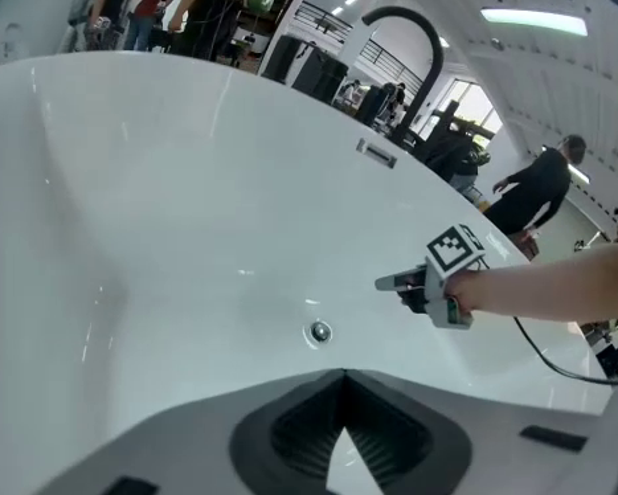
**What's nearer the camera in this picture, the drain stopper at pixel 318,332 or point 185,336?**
point 185,336

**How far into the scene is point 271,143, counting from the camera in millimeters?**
351

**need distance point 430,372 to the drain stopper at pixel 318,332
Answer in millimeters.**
399

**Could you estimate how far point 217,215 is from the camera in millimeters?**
399

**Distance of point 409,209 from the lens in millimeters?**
504

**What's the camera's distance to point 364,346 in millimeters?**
504

